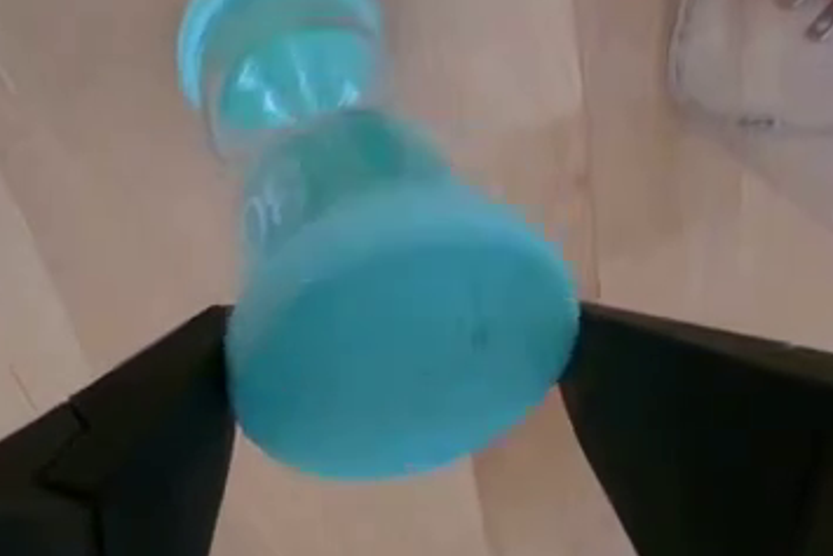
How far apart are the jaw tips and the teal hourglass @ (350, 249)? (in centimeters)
2.9 cm
